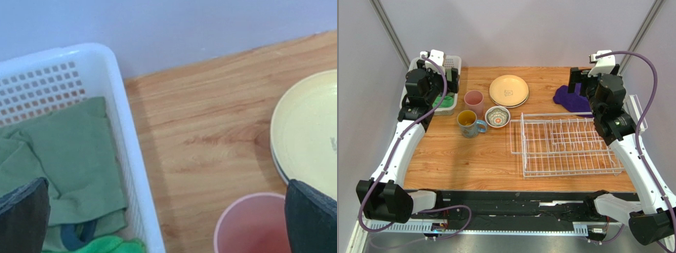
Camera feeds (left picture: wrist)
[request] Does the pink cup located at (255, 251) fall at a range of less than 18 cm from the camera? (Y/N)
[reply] N
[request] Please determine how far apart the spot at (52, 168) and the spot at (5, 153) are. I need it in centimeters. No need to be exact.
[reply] 6
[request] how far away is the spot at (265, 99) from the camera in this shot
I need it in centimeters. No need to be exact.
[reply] 57
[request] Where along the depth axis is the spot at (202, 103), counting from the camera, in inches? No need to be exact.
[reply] 23
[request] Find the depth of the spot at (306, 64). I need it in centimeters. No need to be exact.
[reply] 59
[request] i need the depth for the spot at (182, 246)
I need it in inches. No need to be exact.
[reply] 18
